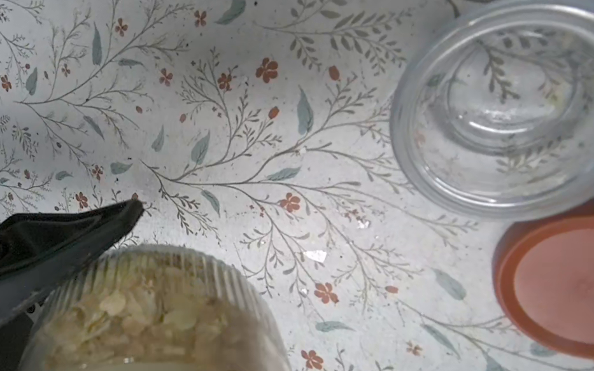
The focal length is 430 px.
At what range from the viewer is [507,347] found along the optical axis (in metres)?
0.332

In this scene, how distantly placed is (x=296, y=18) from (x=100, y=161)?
237 millimetres

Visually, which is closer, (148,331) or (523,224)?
(148,331)

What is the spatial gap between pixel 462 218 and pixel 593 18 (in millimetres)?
147

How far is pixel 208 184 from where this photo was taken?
15.01 inches

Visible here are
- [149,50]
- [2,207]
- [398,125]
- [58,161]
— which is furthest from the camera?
[2,207]

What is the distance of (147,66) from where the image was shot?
0.374m

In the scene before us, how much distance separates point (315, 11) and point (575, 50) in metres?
0.138

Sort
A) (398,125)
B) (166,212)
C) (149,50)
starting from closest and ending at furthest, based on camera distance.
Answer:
(398,125) < (149,50) < (166,212)

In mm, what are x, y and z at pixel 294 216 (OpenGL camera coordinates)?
(-5, -24, -361)

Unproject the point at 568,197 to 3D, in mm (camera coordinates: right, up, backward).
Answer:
(103, -7, -220)

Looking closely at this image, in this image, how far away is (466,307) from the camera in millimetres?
334

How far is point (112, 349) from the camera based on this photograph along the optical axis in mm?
83

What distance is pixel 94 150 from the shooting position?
0.421 metres

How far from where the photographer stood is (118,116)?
0.398m

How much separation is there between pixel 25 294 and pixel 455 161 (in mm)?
271

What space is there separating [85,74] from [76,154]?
8.5cm

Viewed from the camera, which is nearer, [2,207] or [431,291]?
[431,291]

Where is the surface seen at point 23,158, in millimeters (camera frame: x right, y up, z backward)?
(-336, 37, -469)

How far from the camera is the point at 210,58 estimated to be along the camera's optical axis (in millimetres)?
352

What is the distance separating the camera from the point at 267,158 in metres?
0.356

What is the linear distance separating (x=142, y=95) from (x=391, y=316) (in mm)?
271

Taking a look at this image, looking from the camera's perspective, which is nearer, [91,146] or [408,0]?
[408,0]
